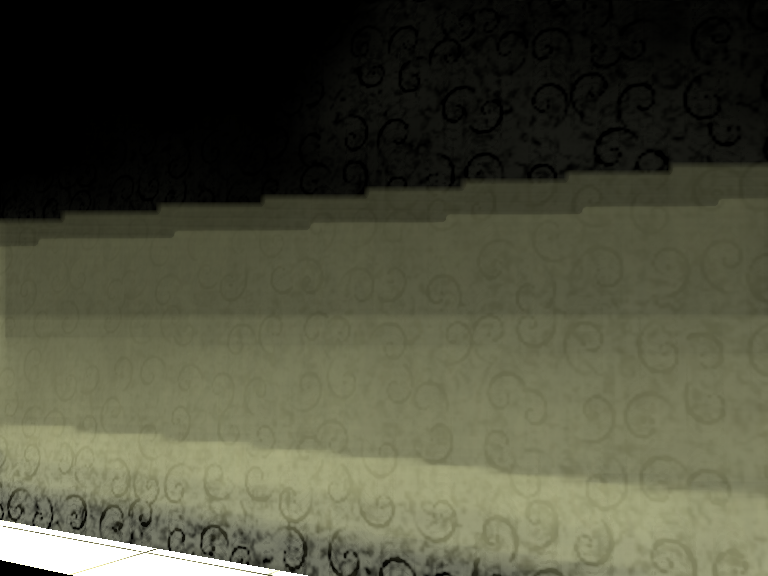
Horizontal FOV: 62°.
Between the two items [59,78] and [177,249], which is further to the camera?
[59,78]

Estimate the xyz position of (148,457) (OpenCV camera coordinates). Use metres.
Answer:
(-0.691, 0.498, 1.865)

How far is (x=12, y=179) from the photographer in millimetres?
2294

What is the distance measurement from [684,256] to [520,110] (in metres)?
0.534

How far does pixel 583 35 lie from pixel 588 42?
0.024 metres

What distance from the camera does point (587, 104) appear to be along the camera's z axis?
1542 mm

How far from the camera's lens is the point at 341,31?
185.3cm

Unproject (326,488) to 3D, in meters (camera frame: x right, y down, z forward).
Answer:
(-0.148, 0.516, 1.636)

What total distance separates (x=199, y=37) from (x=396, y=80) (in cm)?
74.3

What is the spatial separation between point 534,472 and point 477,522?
0.590 ft

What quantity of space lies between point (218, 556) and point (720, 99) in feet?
5.555

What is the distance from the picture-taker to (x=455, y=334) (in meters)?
1.573

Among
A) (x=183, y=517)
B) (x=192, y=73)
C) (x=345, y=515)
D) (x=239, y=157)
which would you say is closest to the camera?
(x=345, y=515)

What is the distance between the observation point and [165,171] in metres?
2.022

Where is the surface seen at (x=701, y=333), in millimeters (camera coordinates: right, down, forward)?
(683, 98, 1366)

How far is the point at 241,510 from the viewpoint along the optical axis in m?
1.719

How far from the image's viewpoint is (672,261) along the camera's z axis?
141.1 cm

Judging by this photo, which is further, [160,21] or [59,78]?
[59,78]

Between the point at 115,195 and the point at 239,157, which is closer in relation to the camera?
the point at 239,157

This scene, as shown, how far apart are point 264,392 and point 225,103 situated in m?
0.905

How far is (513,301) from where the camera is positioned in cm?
153.2

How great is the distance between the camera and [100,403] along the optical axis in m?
1.967

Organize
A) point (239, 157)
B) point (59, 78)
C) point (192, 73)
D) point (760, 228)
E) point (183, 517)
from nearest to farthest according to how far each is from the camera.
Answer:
1. point (760, 228)
2. point (183, 517)
3. point (239, 157)
4. point (192, 73)
5. point (59, 78)
